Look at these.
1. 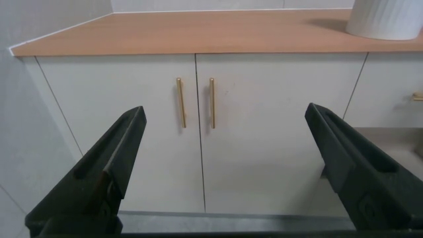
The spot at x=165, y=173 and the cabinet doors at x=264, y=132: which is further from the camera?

The spot at x=165, y=173

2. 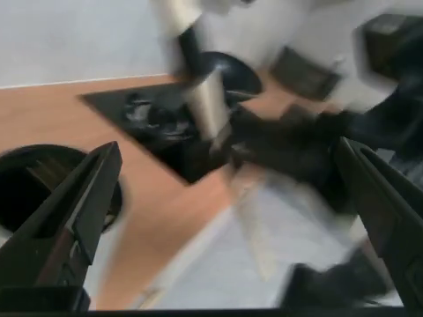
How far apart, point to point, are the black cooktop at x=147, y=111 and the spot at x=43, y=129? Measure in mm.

Roughly 326 millimeters

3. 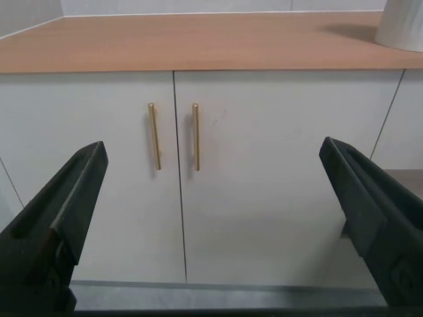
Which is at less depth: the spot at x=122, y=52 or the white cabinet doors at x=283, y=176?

The spot at x=122, y=52

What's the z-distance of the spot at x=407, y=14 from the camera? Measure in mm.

Roughly 511 millimeters

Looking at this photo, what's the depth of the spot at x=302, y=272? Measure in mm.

Roughly 864 millimeters

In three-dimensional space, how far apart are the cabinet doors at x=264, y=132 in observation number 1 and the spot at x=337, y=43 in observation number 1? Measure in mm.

Roughly 290 millimeters

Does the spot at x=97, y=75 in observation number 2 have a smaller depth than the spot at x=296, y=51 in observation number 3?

No

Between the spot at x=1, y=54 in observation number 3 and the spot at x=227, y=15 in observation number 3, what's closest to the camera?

The spot at x=1, y=54 in observation number 3

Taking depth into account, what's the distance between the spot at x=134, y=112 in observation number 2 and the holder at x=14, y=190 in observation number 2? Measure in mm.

Roughly 614 millimeters

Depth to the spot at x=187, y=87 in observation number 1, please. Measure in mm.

Roughly 560 millimeters

